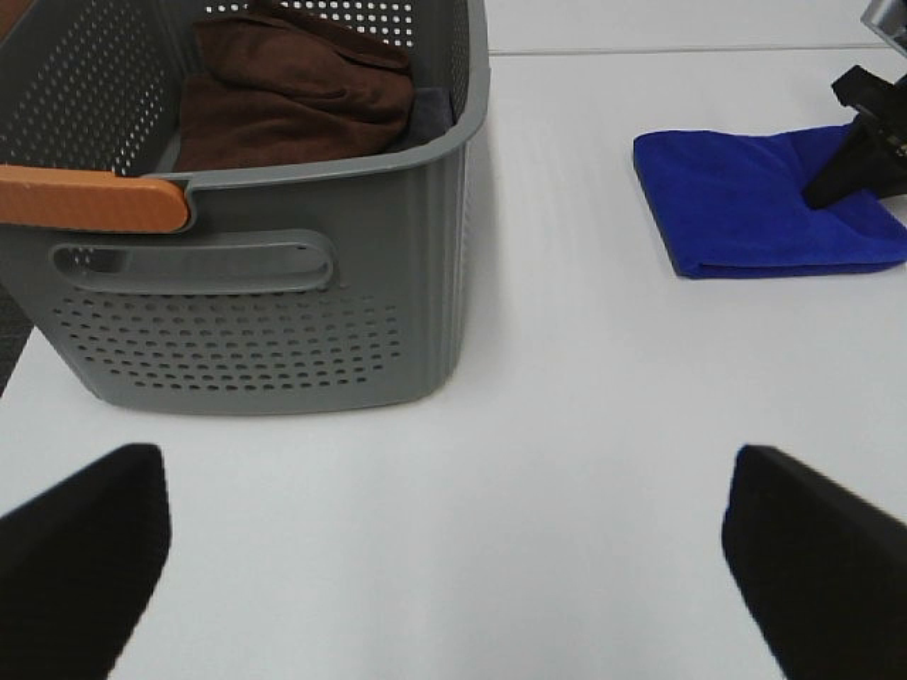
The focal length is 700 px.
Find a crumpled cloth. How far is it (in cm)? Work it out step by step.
Position in the image: (291, 92)
Edge pixels: (183, 88), (411, 77)
Size in pixels = sqrt((411 - 183)^2 + (88 - 77)^2) = 228 px
Actual size: about 17.0 cm
Depth = focal length * actual size / size in pixels = 700 * 17.0 / 228 = 52.2 cm
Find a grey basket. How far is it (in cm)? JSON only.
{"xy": [285, 326], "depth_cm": 32.0}
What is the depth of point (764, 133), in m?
0.543
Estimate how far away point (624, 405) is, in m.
0.391
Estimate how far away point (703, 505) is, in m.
0.354
